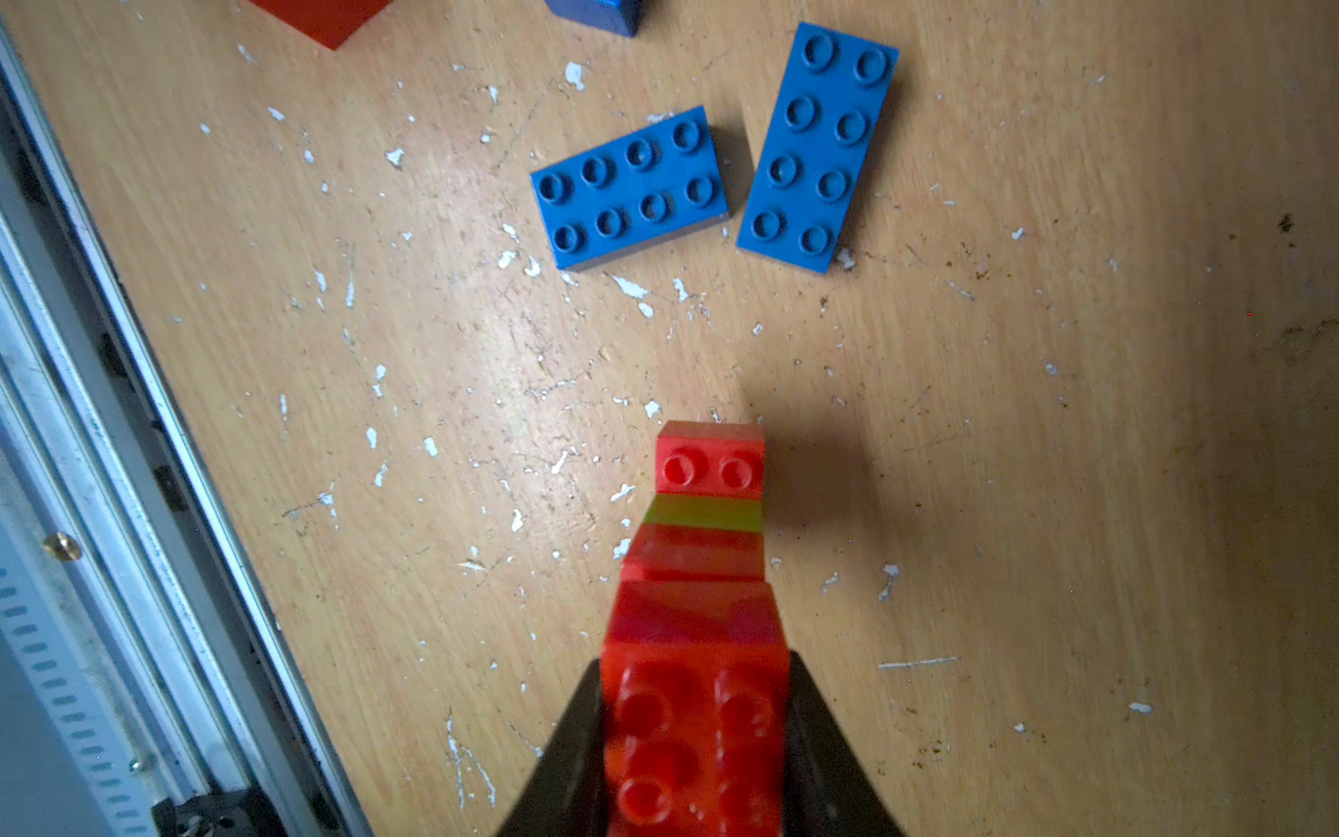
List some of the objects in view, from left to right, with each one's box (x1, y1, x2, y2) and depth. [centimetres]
1. blue toy brick: [531, 106, 728, 271], 15.5 cm
2. yellow toy brick: [644, 494, 763, 534], 12.1 cm
3. blue toy brick: [737, 23, 898, 273], 14.2 cm

